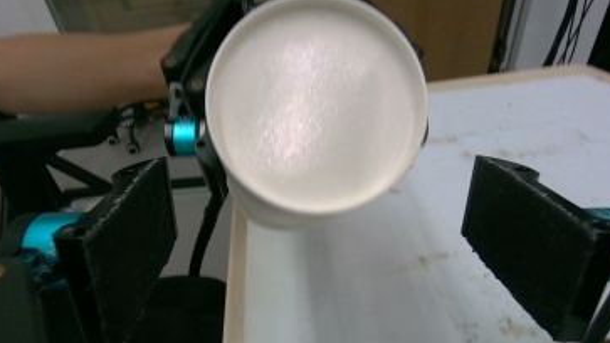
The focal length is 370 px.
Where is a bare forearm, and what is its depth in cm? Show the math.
Location: (34, 73)
Edge pixels: (60, 36), (61, 111)
Apparent size = √((61 − 60)² + (111 − 36)²) = 75 px
Physical size ≈ 7.6 cm
Depth = focal length × physical size ÷ apparent size = 370 × 7.6 ÷ 75 = 37.5 cm
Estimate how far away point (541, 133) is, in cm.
42.2
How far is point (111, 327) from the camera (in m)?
0.071
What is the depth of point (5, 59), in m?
0.361
